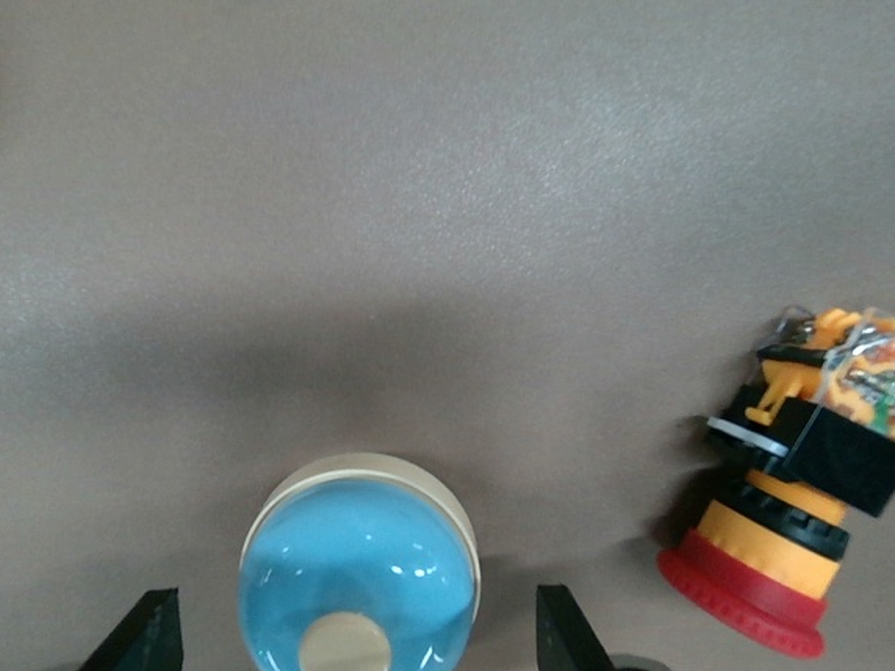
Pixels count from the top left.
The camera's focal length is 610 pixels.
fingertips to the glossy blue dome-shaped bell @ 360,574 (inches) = 1.6
